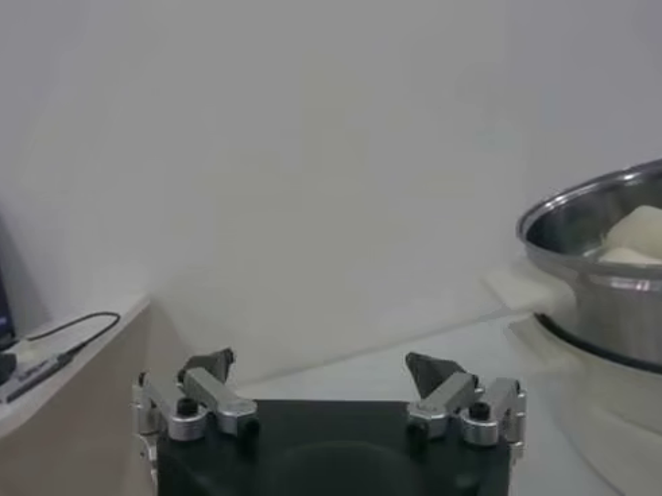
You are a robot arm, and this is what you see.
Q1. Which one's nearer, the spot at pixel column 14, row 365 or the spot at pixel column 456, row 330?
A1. The spot at pixel column 14, row 365

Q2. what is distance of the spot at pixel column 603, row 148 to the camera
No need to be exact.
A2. 65 centimetres

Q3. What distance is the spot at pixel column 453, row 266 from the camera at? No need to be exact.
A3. 70 centimetres

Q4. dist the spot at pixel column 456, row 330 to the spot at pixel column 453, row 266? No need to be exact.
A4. 10 centimetres

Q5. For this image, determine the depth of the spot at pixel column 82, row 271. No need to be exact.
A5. 72 centimetres

